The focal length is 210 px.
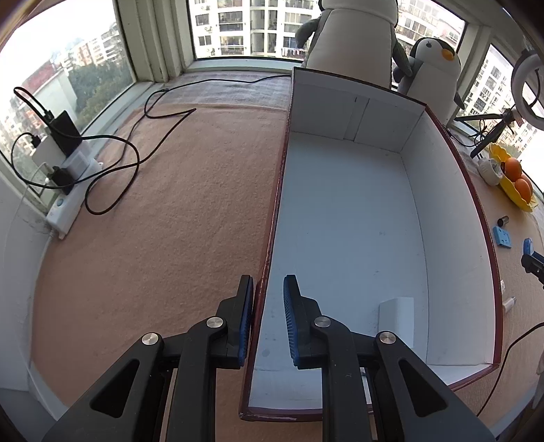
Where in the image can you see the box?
[456, 190]

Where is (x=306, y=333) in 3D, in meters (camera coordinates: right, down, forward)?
(0.013, 0.042, 0.072)

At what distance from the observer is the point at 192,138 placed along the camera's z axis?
283 millimetres

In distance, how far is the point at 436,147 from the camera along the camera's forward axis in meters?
0.190

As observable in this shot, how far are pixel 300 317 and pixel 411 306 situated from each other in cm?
13.4

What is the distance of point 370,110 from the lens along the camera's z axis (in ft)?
0.778

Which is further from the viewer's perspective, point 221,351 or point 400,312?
point 400,312

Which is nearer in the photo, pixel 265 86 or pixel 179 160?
pixel 179 160

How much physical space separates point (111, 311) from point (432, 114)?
0.443 m

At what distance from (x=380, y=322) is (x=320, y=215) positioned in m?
0.127

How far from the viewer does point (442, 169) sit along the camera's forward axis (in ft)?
0.597

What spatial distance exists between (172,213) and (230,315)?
174mm

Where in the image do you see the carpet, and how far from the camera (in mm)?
(161,239), 205 mm

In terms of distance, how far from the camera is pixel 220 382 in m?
0.143

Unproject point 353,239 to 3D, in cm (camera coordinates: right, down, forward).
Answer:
(8.6, 1.9, 21.4)

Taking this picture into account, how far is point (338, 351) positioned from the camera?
0.060 metres

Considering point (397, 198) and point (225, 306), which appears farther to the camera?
point (397, 198)

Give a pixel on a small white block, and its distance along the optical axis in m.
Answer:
(397, 320), 0.143 m

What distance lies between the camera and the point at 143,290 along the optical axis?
0.177 m

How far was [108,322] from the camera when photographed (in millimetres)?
155
